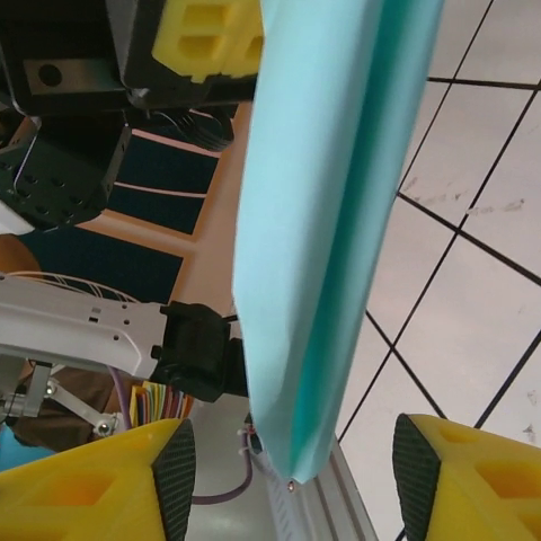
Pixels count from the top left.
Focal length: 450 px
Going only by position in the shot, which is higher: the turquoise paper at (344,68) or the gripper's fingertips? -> The turquoise paper at (344,68).
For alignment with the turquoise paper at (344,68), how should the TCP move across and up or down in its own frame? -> Right: 0.006 metres and up: 0.071 metres.
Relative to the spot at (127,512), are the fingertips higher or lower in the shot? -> Higher.
